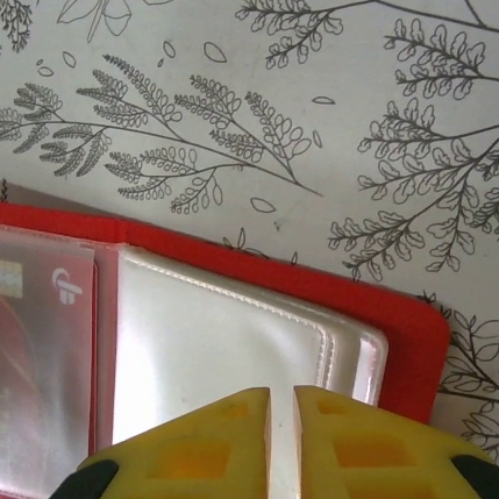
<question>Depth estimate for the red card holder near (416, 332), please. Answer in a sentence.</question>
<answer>Along the camera's viewing axis, the red card holder near (416, 332) is 9.3 cm out.</answer>
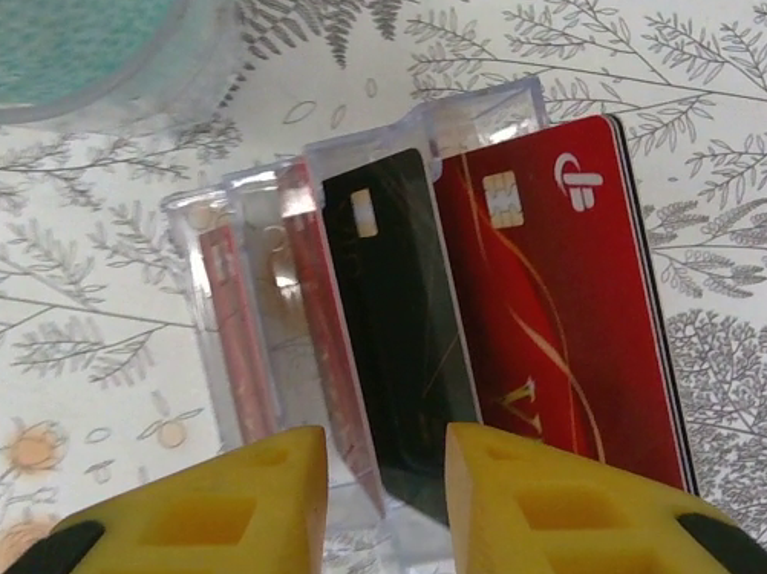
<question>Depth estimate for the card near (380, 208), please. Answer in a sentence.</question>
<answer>Along the camera's viewing axis, the card near (380, 208) is 13.5 cm out.</answer>
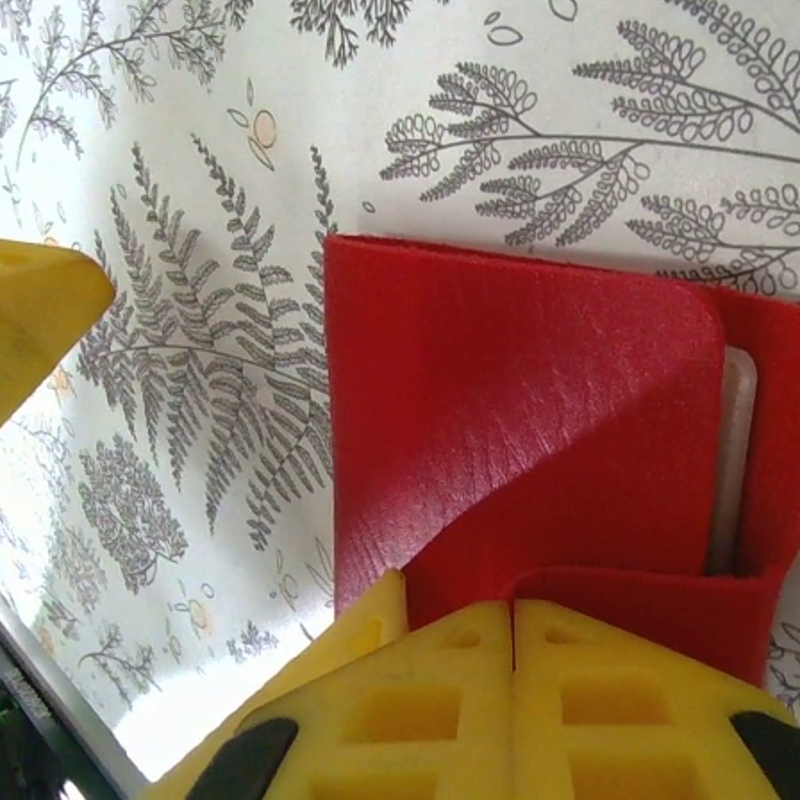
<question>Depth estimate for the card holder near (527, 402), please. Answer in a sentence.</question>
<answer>Along the camera's viewing axis, the card holder near (527, 402) is 9.9 cm out.</answer>
